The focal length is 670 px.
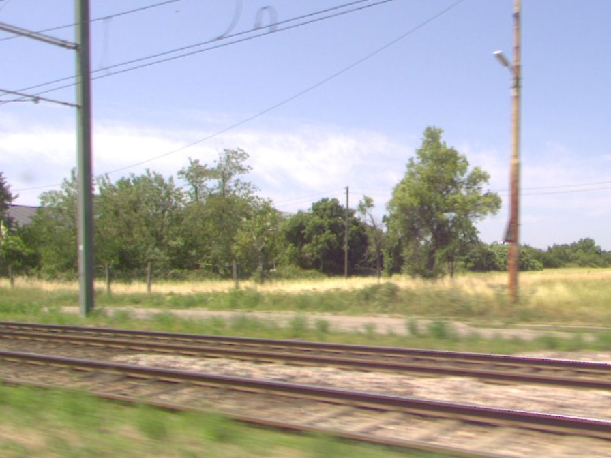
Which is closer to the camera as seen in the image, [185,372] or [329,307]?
[185,372]

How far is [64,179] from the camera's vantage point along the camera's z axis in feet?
208

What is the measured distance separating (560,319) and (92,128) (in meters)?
14.4

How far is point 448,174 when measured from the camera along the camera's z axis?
4211 centimetres

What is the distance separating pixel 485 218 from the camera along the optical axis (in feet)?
133

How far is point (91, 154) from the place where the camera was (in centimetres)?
2119

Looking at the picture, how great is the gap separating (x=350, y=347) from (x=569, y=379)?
4446mm

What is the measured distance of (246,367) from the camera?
983 centimetres

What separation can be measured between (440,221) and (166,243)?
38.6 metres

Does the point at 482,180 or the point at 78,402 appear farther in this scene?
the point at 482,180

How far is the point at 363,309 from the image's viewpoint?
2257 centimetres

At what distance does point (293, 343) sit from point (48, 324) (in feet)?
28.7

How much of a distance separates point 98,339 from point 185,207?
6226 centimetres

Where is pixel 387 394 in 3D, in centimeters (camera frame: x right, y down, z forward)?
(91, 178, 736)

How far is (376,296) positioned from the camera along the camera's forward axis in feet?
74.0

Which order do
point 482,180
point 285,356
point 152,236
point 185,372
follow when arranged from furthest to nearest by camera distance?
point 152,236, point 482,180, point 285,356, point 185,372

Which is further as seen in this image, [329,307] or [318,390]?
[329,307]

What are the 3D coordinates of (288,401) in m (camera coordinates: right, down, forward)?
(-0.18, 1.92, 7.85)

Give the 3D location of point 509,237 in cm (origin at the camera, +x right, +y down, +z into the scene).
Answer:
(615, 22, 1970)

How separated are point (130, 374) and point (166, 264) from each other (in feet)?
204

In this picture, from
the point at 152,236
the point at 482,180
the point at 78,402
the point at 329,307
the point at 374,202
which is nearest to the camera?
the point at 78,402

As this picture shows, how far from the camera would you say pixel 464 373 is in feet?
28.5

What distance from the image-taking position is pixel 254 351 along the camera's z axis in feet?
37.7
